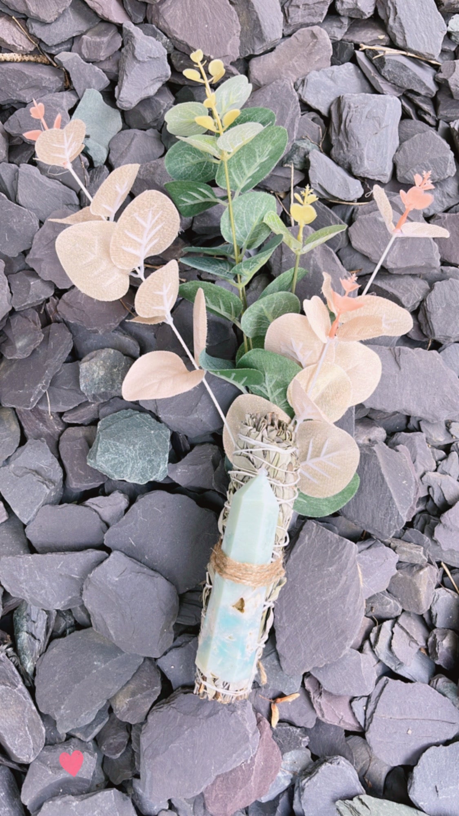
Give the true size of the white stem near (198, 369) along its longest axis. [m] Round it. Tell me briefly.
Around 0.06 m, longest side.

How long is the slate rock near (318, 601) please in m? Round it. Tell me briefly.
I'd say 0.06 m.

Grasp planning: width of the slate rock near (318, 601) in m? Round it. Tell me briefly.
Roughly 0.04 m.

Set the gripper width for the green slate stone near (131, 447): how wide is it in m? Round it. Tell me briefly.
0.03 m, roughly.

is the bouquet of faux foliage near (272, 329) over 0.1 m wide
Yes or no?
yes

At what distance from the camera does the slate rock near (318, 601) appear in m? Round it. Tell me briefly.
Close to 0.31 m.

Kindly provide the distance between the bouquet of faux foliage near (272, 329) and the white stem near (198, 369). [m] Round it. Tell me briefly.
0.03 m

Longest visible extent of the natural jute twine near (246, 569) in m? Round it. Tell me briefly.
Roughly 0.03 m at its longest.

